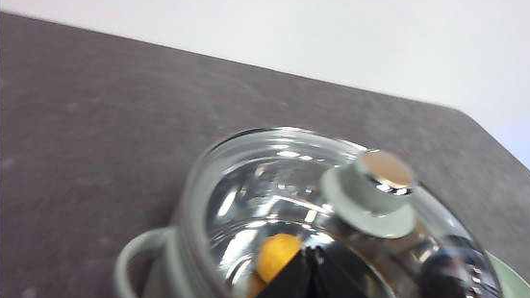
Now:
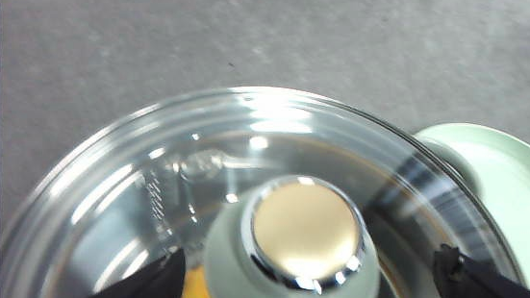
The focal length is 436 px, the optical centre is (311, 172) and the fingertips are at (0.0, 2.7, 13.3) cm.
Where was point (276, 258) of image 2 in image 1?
[376, 175]
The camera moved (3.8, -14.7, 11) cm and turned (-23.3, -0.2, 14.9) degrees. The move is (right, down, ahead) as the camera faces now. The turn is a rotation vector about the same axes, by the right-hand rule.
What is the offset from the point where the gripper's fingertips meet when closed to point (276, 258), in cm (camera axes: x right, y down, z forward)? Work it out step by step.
In image 1: (376, 175)
Lens distortion: small
Corrected for the turn = (376, 175) rotated by (23.3, 0.2, -14.9) degrees = (357, -30)
Parallax in y = -30 − 258 = -288 px
Pixels from centre = -30 − 172 = -202 px
Depth = (focal length × move down − pixels from centre × move ahead) ÷ parallax = (436 × (-14.7) − (-202) × 11) ÷ (-288) = (-6409.2 − (-2222)) ÷ (-288) = -4187.2 ÷ (-288) = 14.5 cm
Right of the camera = (x − centre x) × depth ÷ focal length = (276 − 311) × 14.5 ÷ 436 = -1.2 cm
Down from the camera = (y − centre y) × depth ÷ focal length = (258 − 172) × 14.5 ÷ 436 = 2.9 cm
Offset = (right, down, depth) − fingertips = (-1.2, 2.9, 14.5) − (0.0, 2.7, 13.3) = (-1.2, 0.2, 1.2) cm
Between the fingers? maybe
